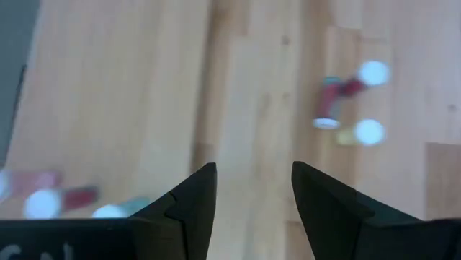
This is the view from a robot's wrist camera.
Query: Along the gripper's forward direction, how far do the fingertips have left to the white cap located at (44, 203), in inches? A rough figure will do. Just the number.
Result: 2
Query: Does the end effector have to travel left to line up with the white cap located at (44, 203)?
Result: Yes
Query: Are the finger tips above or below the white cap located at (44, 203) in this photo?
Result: Above
